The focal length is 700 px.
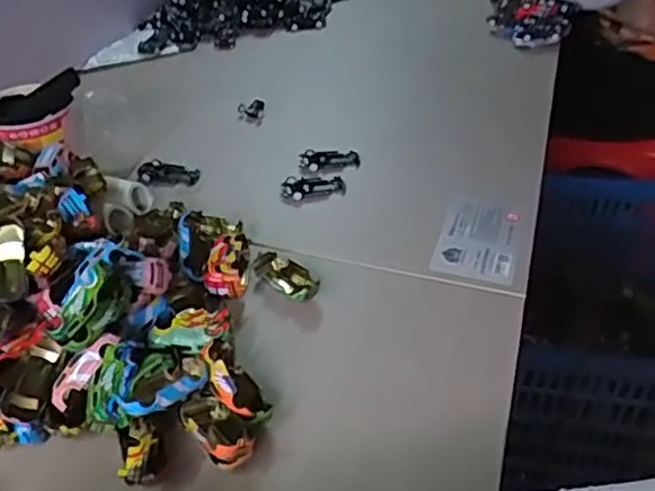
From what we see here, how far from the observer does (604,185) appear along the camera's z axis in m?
1.070

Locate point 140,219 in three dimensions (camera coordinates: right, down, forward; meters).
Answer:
(-0.172, -0.024, 0.630)

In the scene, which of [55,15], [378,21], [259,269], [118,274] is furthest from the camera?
[55,15]

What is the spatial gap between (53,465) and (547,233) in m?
0.865

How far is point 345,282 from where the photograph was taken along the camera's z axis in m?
0.569

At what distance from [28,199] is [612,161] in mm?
850

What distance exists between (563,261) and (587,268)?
39 mm

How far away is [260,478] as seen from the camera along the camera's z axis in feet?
1.431

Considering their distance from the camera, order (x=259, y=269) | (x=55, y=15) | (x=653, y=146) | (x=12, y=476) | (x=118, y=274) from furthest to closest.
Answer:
(x=653, y=146), (x=55, y=15), (x=259, y=269), (x=118, y=274), (x=12, y=476)

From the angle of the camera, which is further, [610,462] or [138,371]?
[610,462]

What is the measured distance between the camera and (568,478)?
1.021 m

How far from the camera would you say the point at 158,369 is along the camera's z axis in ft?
1.542

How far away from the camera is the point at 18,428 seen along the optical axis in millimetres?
446

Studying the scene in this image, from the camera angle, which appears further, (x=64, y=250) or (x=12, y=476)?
(x=64, y=250)

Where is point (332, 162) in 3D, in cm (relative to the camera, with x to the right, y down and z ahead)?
(0.4, -8.0, 67.6)

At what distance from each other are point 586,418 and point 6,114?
81.7cm

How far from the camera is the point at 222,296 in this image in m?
0.553

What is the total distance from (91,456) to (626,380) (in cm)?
71.5

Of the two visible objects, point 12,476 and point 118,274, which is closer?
point 12,476

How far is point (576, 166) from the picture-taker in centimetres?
105.2

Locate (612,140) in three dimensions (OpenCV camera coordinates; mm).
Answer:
(405, -150, 1019)

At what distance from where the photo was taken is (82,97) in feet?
2.208

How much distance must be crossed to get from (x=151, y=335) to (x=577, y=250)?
0.815m
